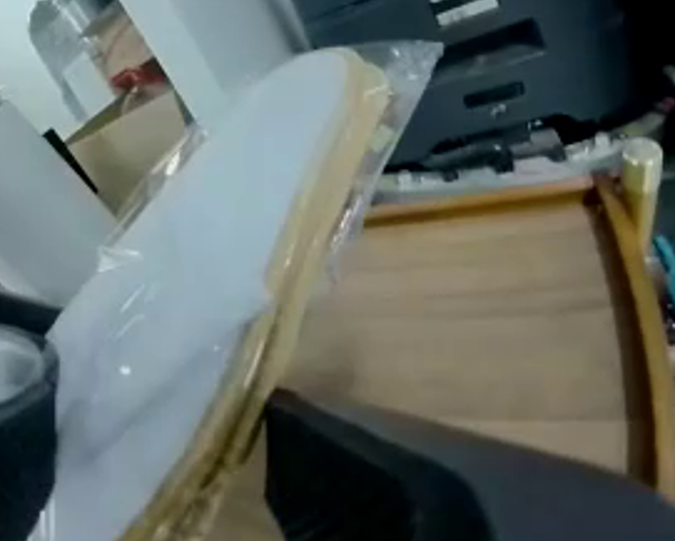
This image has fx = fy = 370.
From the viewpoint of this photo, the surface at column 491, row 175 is 728 millimeters away.
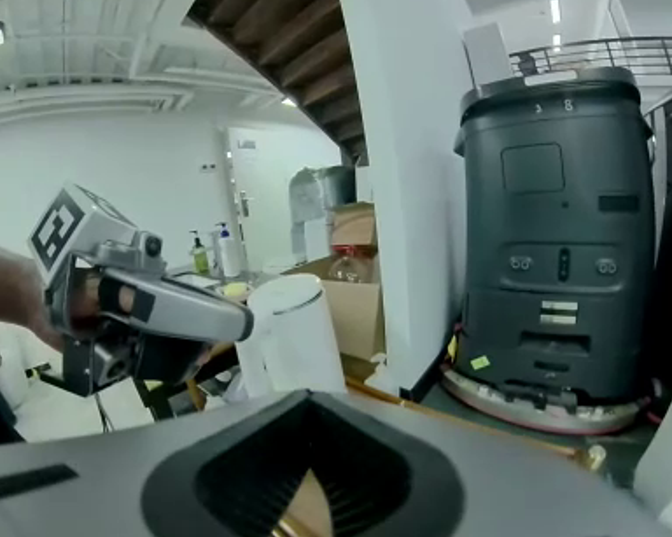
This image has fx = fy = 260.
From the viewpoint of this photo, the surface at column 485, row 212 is 705 millimeters away.
